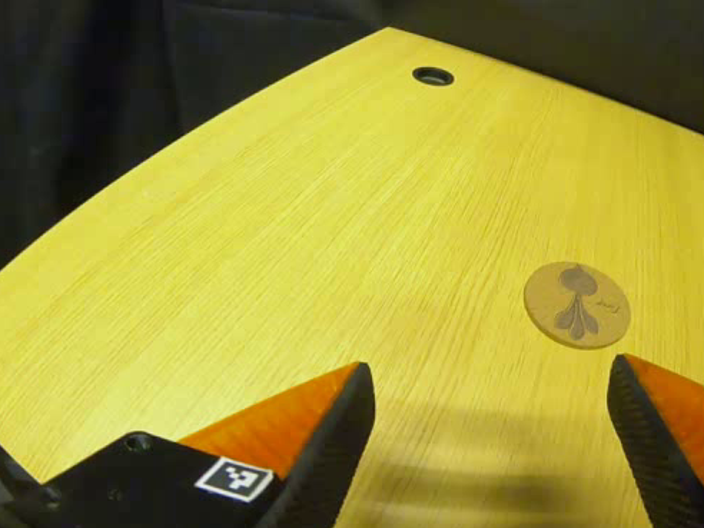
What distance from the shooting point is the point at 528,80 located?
0.535 m

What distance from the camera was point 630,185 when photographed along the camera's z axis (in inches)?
15.24

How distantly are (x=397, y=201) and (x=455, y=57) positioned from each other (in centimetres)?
34.3

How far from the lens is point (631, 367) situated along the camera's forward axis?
126 mm

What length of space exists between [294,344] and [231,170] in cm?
18.4

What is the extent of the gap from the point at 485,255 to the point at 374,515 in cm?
21.9

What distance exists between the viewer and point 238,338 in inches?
10.83

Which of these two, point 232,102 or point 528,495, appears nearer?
point 528,495

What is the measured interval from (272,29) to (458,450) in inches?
24.82

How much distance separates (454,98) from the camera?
0.480 meters

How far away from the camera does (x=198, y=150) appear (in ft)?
1.276

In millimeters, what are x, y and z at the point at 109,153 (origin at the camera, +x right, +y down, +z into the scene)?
(-437, -182, 703)

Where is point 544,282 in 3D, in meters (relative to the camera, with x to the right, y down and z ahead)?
(0.135, 0.018, 0.305)

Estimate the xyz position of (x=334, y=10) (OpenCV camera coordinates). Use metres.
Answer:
(-0.049, -0.395, 0.559)

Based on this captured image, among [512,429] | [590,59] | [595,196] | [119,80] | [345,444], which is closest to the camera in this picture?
[345,444]

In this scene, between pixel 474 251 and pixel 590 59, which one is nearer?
pixel 474 251

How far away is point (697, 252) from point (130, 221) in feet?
1.567

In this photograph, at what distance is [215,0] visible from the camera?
0.549 meters

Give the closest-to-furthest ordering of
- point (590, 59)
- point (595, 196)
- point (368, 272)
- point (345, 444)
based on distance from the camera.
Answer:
1. point (345, 444)
2. point (368, 272)
3. point (595, 196)
4. point (590, 59)

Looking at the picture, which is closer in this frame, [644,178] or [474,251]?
[474,251]

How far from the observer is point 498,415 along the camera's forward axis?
0.243 m

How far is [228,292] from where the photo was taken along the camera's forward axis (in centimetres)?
29.7

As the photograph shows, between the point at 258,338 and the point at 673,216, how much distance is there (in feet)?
1.254
